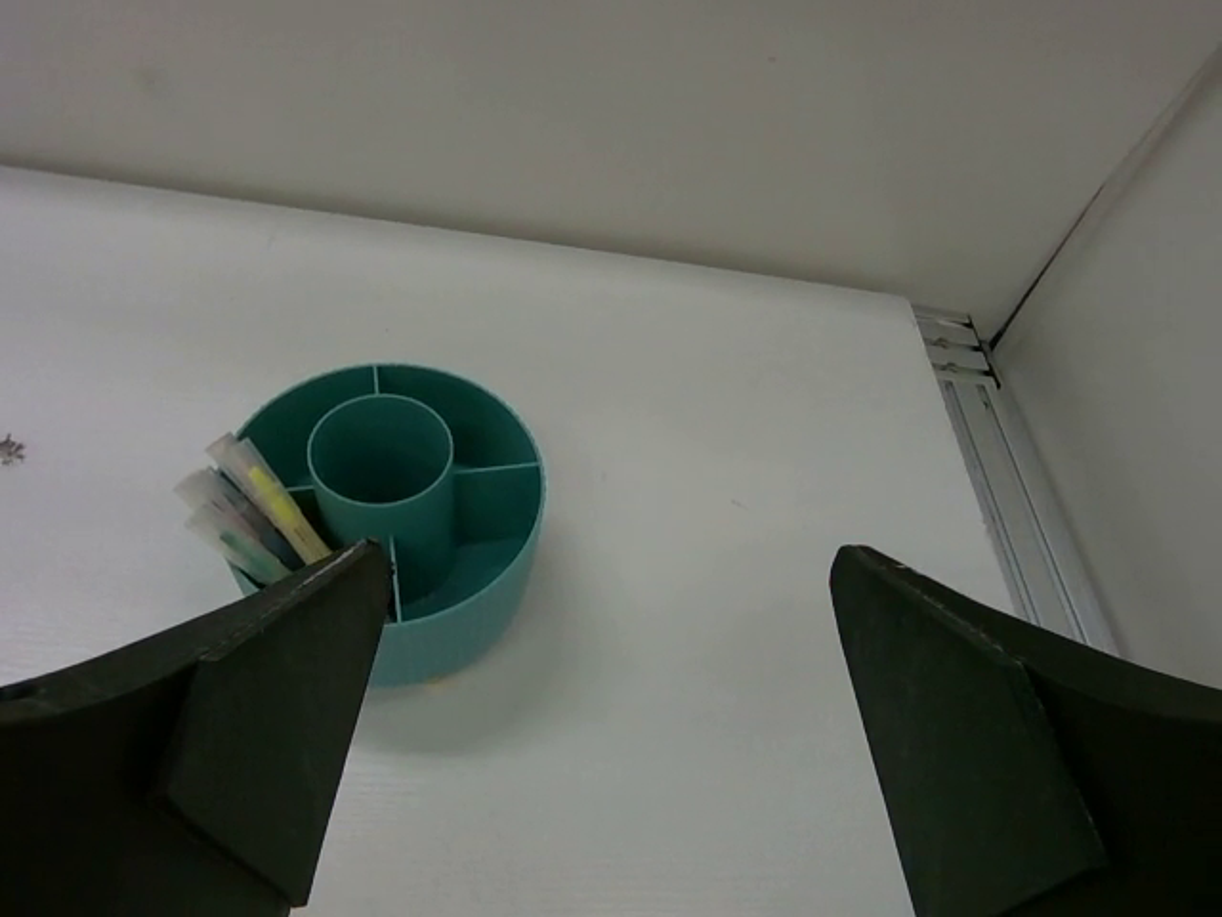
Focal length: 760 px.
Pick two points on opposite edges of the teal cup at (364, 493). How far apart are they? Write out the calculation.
Physical size ~ 5.7 cm
Opposite edges: (316, 495), (454, 492)
Size in the image = sqrt((454 - 316)**2 + (495 - 492)**2) = 138 px
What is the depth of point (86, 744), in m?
0.07
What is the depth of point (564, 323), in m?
0.56
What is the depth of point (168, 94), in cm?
52.8
